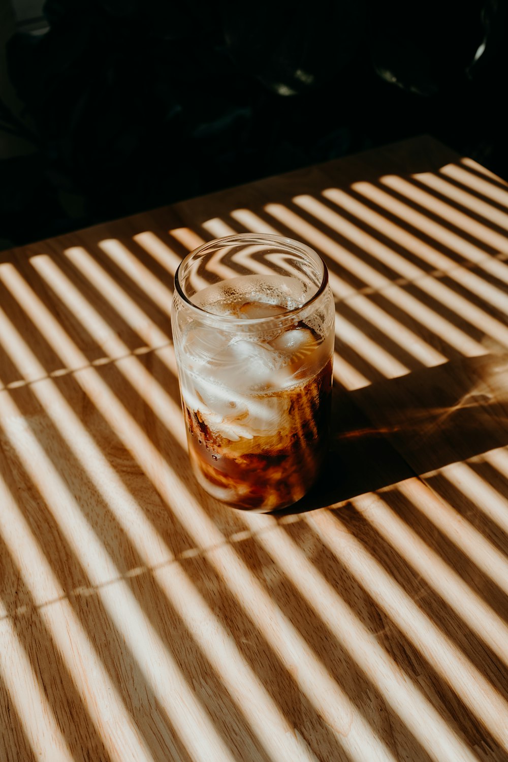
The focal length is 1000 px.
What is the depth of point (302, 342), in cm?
43.6
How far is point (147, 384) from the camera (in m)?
0.551
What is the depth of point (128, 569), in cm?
46.2
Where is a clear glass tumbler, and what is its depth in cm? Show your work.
Location: (254, 366)
Edges: (250, 233), (259, 510)
Apparent size = √((259 - 250)² + (510 - 233)²) = 277 px
Physical size ≈ 12.3 cm
Distance from the camera = focal length × physical size / apparent size = 1000 × 12.3 / 277 = 44.4 cm
